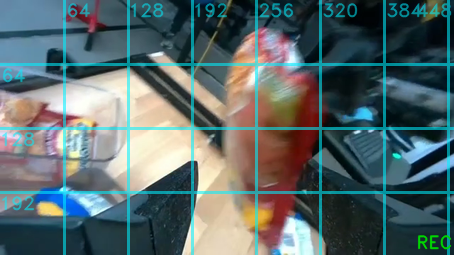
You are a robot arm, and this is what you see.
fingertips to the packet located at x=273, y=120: 2.6 cm
